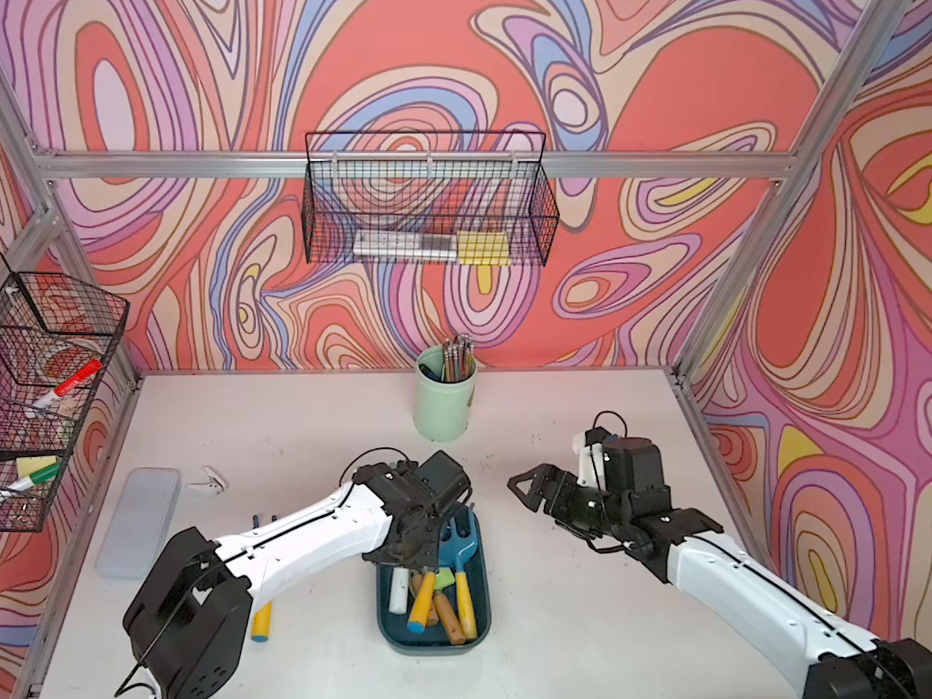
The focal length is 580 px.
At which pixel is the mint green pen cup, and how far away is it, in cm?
(445, 375), 106.0 cm
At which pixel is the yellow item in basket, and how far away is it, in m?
(492, 242), 0.926 m
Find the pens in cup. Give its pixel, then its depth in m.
(457, 359), 1.029 m
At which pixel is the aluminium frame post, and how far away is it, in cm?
(750, 264), 104.9 cm
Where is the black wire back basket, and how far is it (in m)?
(431, 197), 0.989 m
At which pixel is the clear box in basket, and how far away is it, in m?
(389, 247), 0.838 m
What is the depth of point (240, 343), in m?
1.219
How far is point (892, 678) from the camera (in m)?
0.456
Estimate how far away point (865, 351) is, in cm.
79.8
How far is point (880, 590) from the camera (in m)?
0.786
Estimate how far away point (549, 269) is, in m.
1.095
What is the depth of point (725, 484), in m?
1.107
